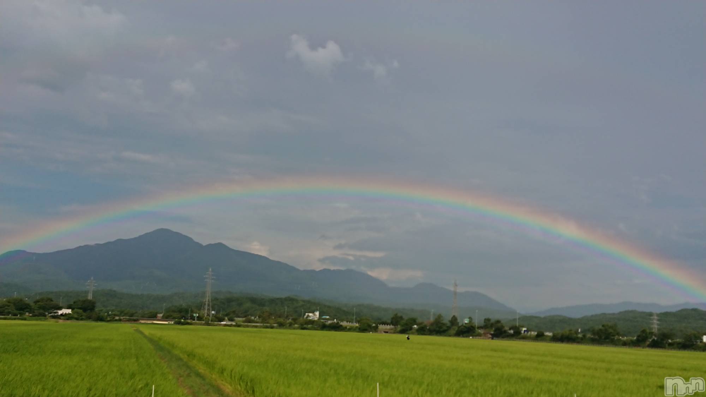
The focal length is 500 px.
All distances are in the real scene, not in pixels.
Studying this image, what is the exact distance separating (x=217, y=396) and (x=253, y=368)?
3.87 meters

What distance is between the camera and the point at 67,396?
15.9 m

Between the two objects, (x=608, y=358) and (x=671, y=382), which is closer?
(x=671, y=382)

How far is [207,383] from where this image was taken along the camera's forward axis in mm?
23469

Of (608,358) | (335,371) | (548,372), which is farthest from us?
(608,358)

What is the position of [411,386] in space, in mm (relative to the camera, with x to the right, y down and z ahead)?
(2369, 7662, 20453)

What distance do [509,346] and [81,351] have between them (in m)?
60.4

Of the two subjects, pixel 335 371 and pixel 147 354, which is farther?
pixel 147 354

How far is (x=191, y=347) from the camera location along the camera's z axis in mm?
37688

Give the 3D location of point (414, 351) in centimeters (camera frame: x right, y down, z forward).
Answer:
(583, 1439, 4719)

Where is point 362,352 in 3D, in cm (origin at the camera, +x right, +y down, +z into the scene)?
(78, 1292, 4197)

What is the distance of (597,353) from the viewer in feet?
202

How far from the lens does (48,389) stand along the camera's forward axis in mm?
16828

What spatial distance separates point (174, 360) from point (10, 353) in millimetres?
9298

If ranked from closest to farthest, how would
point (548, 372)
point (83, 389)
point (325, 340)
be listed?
point (83, 389) < point (548, 372) < point (325, 340)

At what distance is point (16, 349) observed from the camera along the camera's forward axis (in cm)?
3164

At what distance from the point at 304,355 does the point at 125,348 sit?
45.5 feet

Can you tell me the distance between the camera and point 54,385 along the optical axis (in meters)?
17.7

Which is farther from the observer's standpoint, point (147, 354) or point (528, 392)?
point (147, 354)

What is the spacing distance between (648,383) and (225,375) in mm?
21729

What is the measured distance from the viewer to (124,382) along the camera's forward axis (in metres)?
19.2

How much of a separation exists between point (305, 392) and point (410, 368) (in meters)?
12.4

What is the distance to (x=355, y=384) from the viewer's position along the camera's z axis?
820 inches
